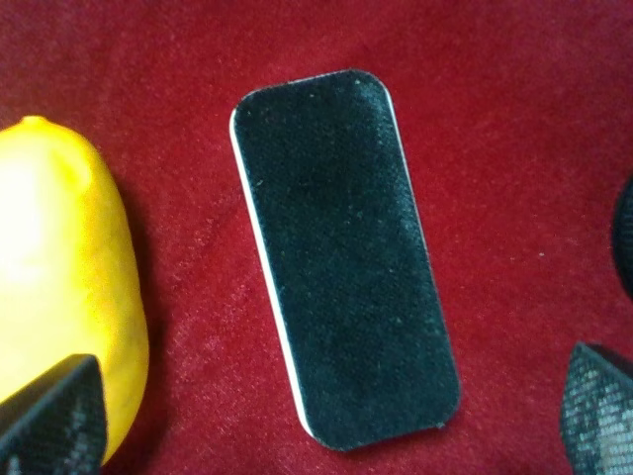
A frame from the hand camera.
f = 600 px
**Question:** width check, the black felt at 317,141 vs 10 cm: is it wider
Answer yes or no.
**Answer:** No.

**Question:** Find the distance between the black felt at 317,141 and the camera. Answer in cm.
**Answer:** Around 20.4 cm.

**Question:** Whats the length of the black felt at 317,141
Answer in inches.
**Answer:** Around 4.9 in.

